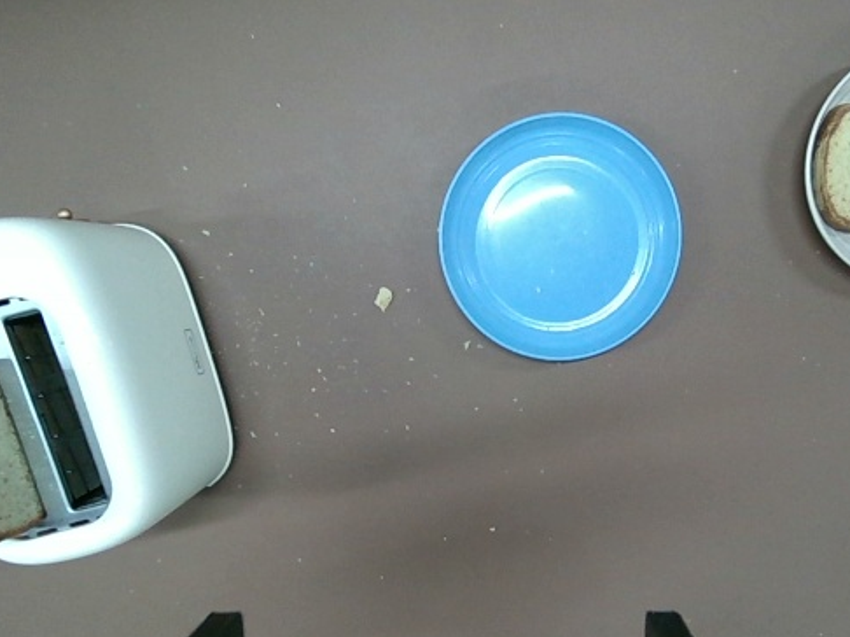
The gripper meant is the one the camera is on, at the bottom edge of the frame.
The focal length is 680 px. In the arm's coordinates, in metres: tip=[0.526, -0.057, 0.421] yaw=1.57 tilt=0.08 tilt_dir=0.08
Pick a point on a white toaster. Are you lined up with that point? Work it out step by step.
White toaster: pixel (119, 345)
Going straight down, the gripper lands at: (474, 357)
Offset right in the image: about -0.226 m
Offset up in the image: about 0.035 m
Image right, in the arm's axes = (cos(yaw), sin(yaw)) = (cos(1.57), sin(1.57)) = (0.001, 1.000)
Image up, in the arm's axes = (-sin(yaw), cos(yaw)) = (-1.000, 0.001)
Move = offset right * image right + offset up * image up = -0.226 * (0.001, 1.000) + 0.035 * (-1.000, 0.001) = (-0.035, -0.226) m
New position = tip + move = (0.526, -0.057) + (-0.035, -0.226) = (0.491, -0.283) m
Distance to move = sqrt((-0.035)^2 + (-0.226)^2) = 0.229 m
Lined up (within 0.02 m)? 0.229 >= 0.02, so no
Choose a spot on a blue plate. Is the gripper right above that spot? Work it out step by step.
Blue plate: pixel (560, 235)
Going straight down, the gripper lands at: (474, 357)
Offset right in the image: about 0.073 m
Offset up in the image: about 0.102 m
Image right, in the arm's axes = (cos(yaw), sin(yaw)) = (cos(1.57), sin(1.57)) = (0.001, 1.000)
Image up, in the arm's axes = (-sin(yaw), cos(yaw)) = (-1.000, 0.001)
Move = offset right * image right + offset up * image up = 0.073 * (0.001, 1.000) + 0.102 * (-1.000, 0.001) = (-0.102, 0.073) m
New position = tip + move = (0.526, -0.057) + (-0.102, 0.073) = (0.424, 0.016) m
Distance to move = sqrt((-0.102)^2 + 0.073^2) = 0.125 m
Lined up (within 0.02 m)? 0.125 >= 0.02, so no
